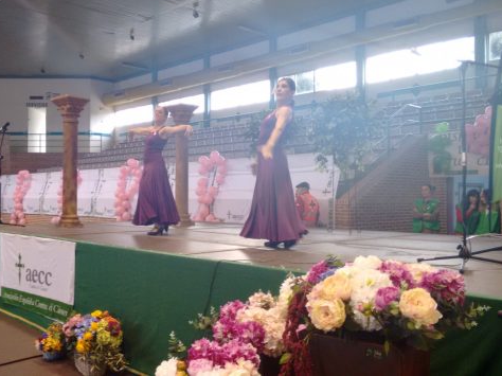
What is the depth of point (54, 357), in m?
3.56
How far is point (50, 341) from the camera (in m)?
3.56
